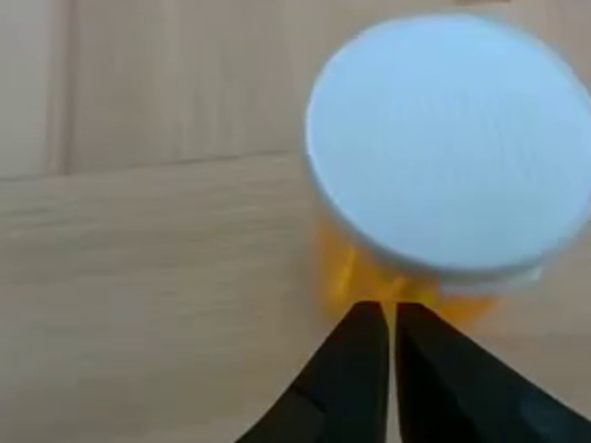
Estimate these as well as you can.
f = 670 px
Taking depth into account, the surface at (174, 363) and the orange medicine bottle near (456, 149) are 8.5 cm apart.
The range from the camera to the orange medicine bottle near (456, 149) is 9.4 cm.
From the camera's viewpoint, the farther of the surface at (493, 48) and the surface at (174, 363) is the surface at (174, 363).
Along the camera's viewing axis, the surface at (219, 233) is 16.2 cm out.
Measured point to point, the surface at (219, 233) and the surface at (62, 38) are 12.5 cm apart.
